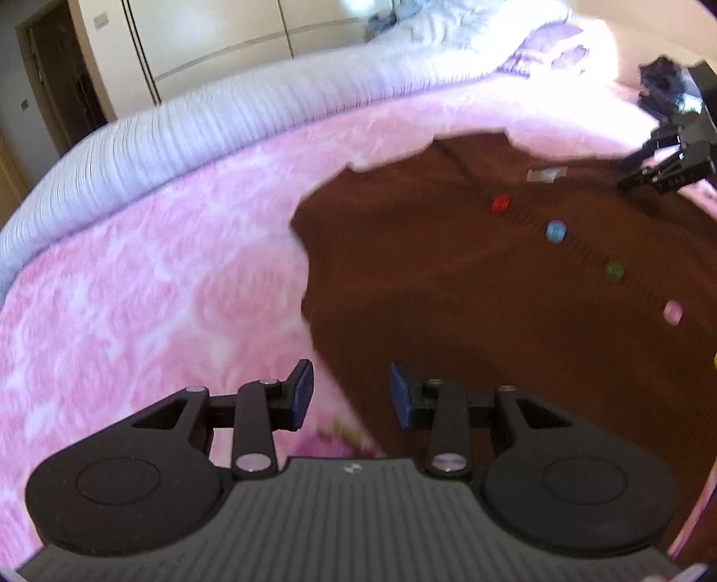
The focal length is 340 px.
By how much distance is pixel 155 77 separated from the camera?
139.4cm

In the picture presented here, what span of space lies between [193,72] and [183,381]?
6.497 ft

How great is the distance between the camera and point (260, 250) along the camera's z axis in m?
0.336

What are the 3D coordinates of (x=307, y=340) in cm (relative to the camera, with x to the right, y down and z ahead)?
(-3.0, 4.0, 23.3)

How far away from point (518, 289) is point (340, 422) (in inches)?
5.84

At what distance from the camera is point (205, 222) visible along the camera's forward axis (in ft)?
1.355

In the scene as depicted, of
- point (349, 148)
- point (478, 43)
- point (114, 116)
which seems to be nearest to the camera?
point (349, 148)

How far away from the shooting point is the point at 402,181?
0.363m

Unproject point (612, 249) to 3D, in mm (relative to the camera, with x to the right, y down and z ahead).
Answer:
(225, -30, 217)

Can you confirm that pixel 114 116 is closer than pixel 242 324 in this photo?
No

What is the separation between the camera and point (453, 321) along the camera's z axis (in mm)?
204

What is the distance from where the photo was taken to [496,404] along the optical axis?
0.277 feet

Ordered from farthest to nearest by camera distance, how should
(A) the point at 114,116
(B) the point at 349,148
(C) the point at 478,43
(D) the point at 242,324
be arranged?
1. (A) the point at 114,116
2. (C) the point at 478,43
3. (B) the point at 349,148
4. (D) the point at 242,324

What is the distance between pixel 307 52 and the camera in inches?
66.12

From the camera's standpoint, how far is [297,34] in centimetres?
157.8

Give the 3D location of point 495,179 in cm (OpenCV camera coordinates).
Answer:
(16.6, -11.9, 33.7)

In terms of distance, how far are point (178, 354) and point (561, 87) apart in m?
1.093

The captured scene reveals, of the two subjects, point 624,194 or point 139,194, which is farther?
point 139,194

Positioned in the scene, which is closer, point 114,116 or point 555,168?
point 555,168

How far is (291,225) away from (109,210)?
19.20 inches

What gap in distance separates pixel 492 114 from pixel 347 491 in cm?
67.5

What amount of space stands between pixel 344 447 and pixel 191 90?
207.0cm

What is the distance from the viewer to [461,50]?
710 millimetres
